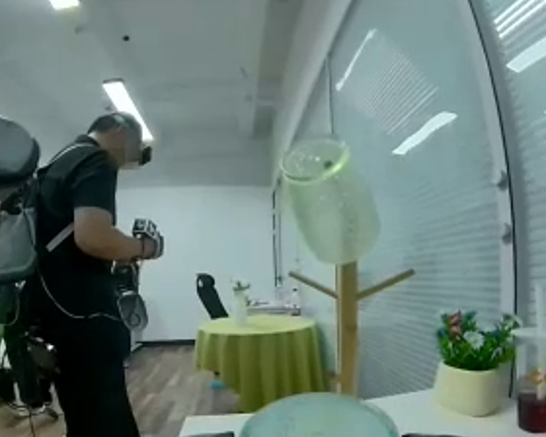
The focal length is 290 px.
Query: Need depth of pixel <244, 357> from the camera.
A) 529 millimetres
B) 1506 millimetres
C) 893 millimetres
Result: B
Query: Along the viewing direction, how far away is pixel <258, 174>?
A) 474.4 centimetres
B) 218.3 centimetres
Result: A
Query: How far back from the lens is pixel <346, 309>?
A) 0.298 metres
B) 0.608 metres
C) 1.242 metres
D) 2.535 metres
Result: A
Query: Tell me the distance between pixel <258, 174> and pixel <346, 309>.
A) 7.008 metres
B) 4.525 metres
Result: B
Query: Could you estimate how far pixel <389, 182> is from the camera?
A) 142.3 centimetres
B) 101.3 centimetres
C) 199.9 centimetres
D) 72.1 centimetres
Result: B
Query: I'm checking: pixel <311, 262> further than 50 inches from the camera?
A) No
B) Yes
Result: B
